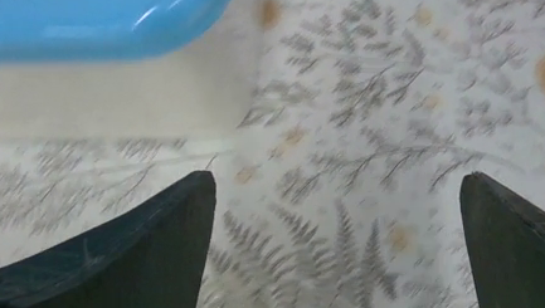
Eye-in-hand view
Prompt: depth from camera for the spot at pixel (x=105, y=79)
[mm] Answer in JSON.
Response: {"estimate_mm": 274}

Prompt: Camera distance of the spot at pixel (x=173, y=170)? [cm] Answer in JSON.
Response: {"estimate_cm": 37.5}

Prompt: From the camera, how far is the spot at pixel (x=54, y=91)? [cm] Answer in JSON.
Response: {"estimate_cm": 29.1}

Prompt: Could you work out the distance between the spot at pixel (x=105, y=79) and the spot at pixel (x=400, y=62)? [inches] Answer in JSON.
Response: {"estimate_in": 7.9}

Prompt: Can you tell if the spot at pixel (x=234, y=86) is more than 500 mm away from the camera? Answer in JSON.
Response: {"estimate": false}

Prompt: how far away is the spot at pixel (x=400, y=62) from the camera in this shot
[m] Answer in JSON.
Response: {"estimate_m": 0.375}

